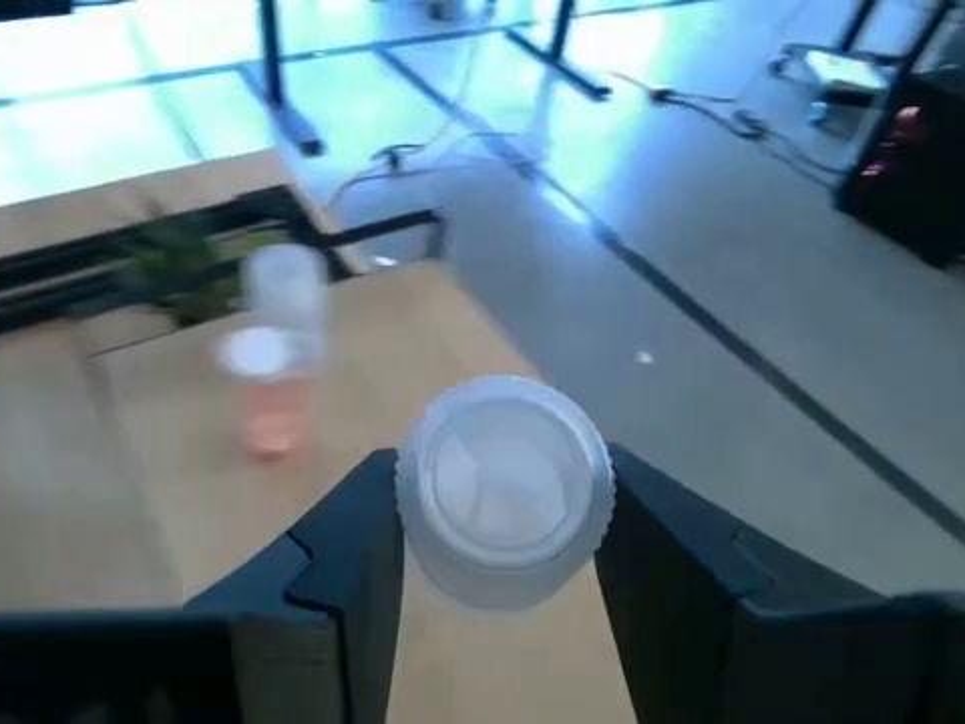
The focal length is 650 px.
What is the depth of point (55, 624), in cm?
3.5
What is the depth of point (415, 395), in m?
0.33
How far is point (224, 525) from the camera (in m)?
0.27
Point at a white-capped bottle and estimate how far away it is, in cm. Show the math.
Location: (503, 493)
Edge pixels: (478, 379), (534, 604)
Span in the image = sqrt((534 - 478)^2 + (604 - 379)^2) = 232 px
Actual span: about 3.3 cm
Distance from the camera = focal length * actual span / span in the image = 650 * 3.3 / 232 = 9.2 cm
